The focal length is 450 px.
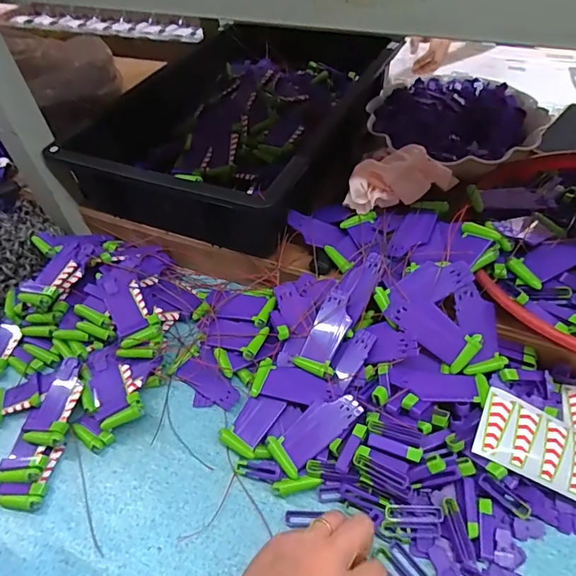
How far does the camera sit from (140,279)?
1.755 feet

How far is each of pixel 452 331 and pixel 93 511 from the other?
37.0 centimetres

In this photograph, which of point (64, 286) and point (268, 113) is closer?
point (64, 286)

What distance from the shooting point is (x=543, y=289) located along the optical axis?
0.429m

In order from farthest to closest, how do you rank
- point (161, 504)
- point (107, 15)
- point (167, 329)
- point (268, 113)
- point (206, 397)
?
1. point (107, 15)
2. point (268, 113)
3. point (167, 329)
4. point (206, 397)
5. point (161, 504)

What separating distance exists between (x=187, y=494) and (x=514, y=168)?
519 mm

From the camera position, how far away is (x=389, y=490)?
1.273ft

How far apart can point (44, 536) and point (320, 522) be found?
0.252 meters

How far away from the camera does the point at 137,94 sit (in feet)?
2.035

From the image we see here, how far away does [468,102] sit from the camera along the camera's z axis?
615mm

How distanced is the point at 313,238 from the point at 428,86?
12.83 inches

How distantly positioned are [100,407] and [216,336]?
0.445 feet

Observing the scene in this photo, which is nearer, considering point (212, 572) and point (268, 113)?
point (212, 572)

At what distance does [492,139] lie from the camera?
1.867 feet

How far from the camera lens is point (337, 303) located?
466 millimetres

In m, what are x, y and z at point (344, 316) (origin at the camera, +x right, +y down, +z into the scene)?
(0.057, 0.029, 0.456)

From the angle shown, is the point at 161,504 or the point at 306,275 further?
the point at 306,275

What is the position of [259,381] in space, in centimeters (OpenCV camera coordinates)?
(-2.9, 9.3, 45.5)

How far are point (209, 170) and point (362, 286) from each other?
0.281 meters

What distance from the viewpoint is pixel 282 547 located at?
323mm

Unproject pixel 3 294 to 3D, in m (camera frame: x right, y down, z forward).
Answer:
(-0.340, 0.008, 0.541)

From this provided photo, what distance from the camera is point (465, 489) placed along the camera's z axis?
1.238ft

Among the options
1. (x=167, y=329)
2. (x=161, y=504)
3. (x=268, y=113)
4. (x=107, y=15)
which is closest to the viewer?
(x=161, y=504)
